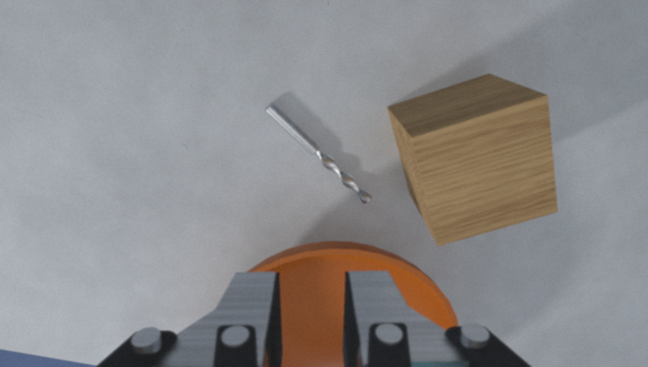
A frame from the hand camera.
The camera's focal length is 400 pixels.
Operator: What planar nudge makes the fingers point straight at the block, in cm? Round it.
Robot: right 6, up 2
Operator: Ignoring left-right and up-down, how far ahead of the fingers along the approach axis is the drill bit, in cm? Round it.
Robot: 11
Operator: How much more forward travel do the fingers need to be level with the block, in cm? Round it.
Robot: 7
